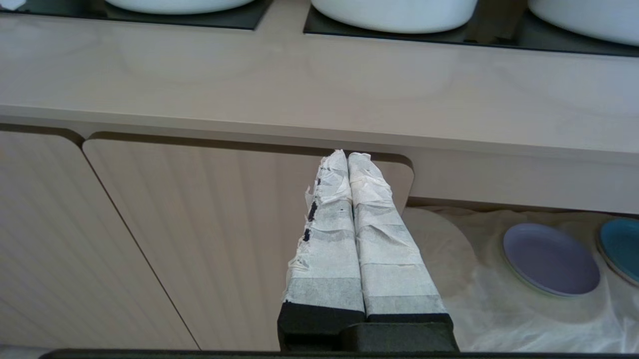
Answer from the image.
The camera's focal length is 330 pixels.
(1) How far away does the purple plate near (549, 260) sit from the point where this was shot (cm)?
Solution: 73.7 centimeters
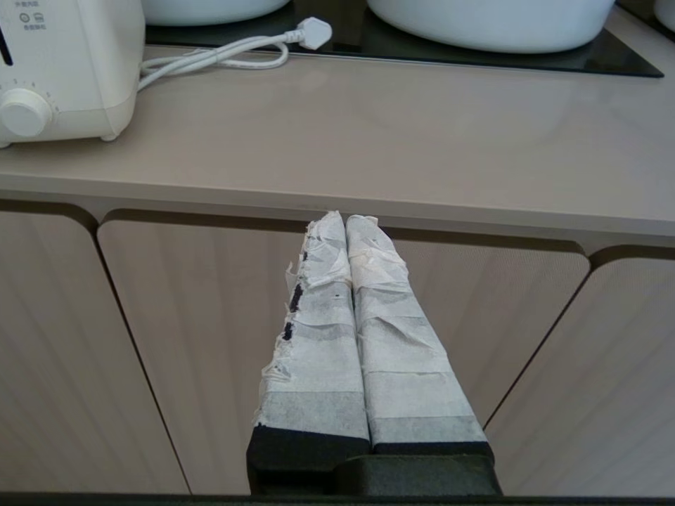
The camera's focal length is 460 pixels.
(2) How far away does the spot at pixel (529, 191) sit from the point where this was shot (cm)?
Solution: 36.9 centimeters
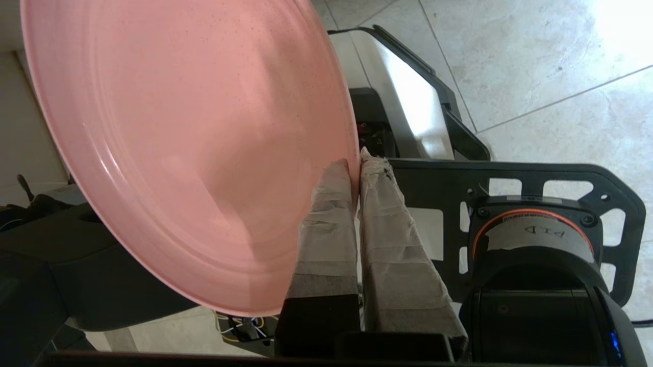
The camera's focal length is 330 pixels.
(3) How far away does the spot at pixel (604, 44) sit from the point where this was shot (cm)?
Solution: 57.0 centimeters
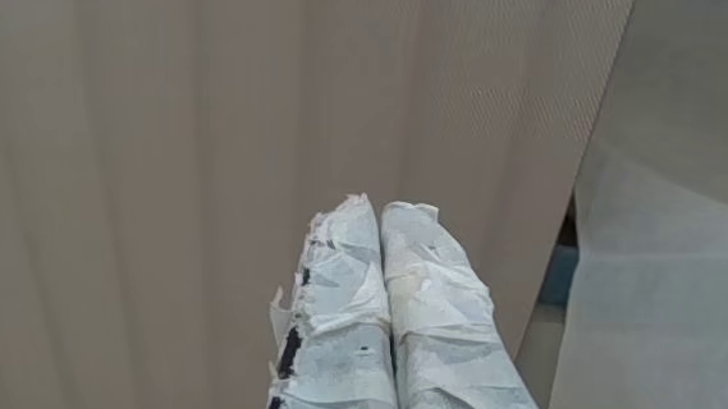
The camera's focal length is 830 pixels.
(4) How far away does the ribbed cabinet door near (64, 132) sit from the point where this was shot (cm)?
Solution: 35.6 centimeters
